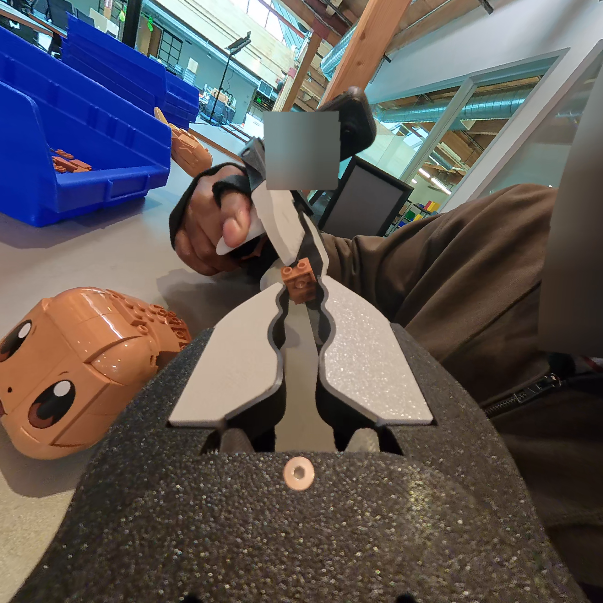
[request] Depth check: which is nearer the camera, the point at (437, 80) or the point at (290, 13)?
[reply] point at (437, 80)
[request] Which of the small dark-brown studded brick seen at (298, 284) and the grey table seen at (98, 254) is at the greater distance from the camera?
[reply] grey table
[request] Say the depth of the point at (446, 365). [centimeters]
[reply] 26.0
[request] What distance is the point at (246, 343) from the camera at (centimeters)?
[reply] 8.7
